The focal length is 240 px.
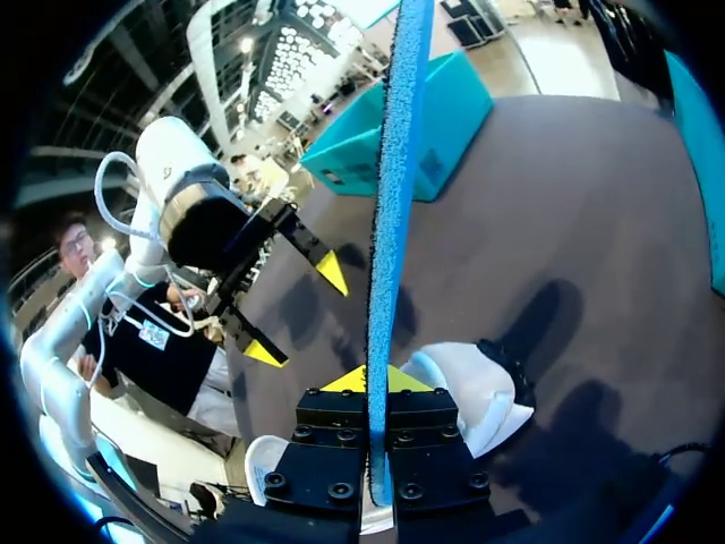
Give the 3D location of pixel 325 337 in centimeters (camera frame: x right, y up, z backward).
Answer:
(-8.4, -9.3, -36.6)

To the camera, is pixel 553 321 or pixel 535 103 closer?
pixel 553 321

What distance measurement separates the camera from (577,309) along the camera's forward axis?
6.17 inches

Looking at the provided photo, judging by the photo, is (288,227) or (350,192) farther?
(350,192)

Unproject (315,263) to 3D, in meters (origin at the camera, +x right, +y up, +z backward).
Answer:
(-0.052, 0.013, -0.193)

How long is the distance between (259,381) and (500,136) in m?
0.676

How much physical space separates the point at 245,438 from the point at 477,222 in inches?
24.68

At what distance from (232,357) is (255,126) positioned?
686.5cm

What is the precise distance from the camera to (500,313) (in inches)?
8.26

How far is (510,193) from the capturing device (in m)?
0.258

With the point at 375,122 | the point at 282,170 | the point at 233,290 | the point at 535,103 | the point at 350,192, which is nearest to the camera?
the point at 233,290

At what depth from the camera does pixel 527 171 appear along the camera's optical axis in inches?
9.90

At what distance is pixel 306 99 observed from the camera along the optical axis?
484.9 centimetres

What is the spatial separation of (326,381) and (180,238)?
26.9 centimetres

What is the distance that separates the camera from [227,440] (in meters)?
1.841

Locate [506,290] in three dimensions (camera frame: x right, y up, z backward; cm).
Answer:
(12.9, -1.2, -21.4)

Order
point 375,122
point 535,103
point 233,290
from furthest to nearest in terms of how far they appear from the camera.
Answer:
point 375,122
point 535,103
point 233,290

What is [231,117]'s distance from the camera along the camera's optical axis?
452.5 centimetres

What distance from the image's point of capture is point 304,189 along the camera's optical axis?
381.2 centimetres

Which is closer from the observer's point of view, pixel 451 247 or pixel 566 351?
pixel 566 351

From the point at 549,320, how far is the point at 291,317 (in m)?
0.448

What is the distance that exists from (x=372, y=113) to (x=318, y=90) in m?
6.316

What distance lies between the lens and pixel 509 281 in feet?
0.711
